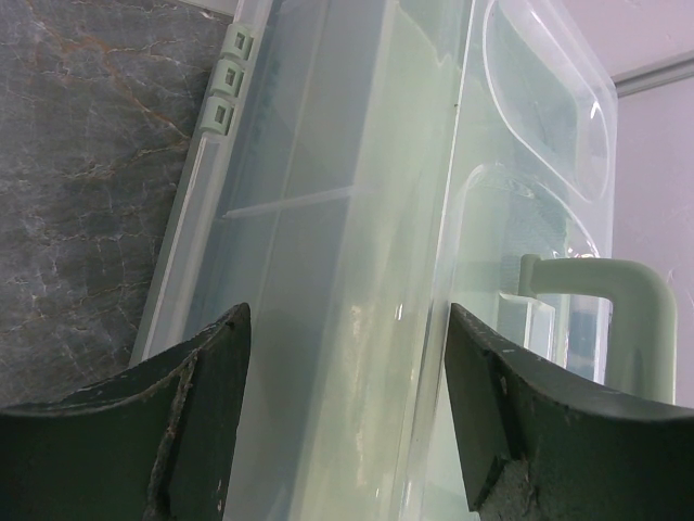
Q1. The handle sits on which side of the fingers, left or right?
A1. right

